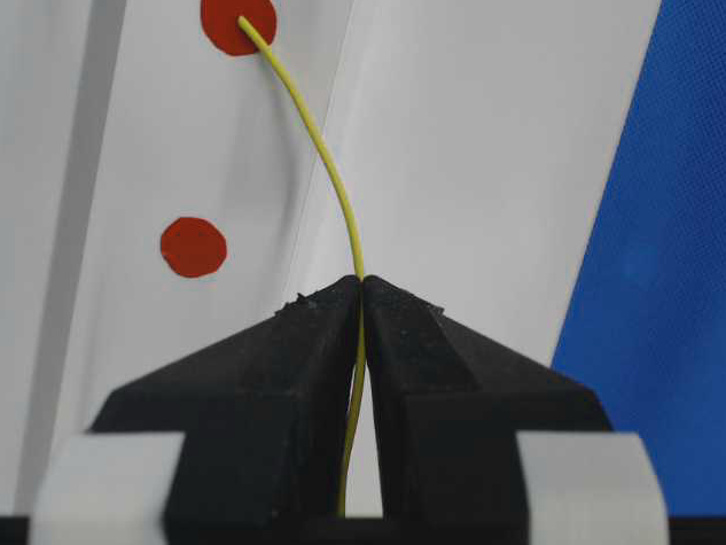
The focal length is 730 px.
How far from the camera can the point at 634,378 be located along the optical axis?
23.6 centimetres

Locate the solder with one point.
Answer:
(337,187)

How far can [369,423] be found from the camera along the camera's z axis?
226 mm

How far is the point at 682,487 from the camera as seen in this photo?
0.25 metres

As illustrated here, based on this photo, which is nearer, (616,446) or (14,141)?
(616,446)

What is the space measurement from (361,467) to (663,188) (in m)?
0.13

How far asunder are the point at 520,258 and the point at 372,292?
3.57 inches

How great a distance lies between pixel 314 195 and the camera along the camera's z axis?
20.2 centimetres

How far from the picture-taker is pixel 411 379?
8.8 centimetres

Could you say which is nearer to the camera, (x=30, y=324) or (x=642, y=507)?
(x=642, y=507)

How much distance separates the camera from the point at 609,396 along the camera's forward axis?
0.24 metres

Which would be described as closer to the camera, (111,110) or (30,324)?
(111,110)

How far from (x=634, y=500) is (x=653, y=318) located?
0.18 meters

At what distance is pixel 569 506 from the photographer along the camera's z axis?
63 millimetres

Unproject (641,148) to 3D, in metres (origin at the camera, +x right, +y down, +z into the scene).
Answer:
(0.084, -0.037, 0.221)

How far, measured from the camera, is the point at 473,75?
20.8cm

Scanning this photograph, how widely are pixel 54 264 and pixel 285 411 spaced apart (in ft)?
0.52

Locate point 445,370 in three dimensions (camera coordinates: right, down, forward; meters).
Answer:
(0.010, 0.012, 0.090)
